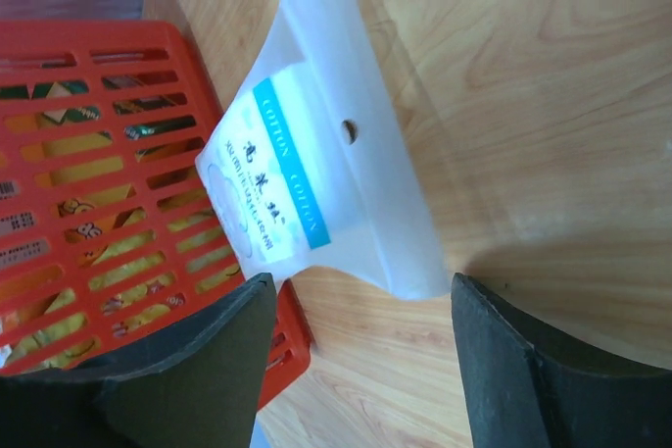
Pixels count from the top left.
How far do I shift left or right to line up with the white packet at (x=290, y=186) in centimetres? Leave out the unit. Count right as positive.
-2.0
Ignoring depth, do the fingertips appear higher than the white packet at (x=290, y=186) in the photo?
no
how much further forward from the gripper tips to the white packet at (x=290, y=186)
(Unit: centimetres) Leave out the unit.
2.9
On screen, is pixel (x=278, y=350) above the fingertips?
no
